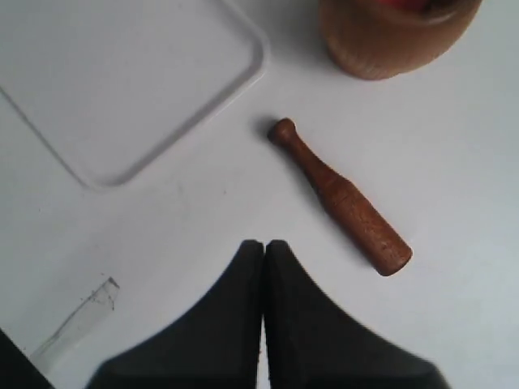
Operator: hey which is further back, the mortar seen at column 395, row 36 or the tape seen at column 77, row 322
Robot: tape
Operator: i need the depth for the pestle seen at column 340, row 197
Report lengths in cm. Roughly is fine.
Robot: 30
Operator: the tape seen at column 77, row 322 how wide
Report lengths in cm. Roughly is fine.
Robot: 2
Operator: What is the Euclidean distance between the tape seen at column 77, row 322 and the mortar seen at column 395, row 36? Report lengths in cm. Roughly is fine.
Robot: 32
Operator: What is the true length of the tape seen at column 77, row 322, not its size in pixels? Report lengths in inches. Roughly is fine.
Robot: 4
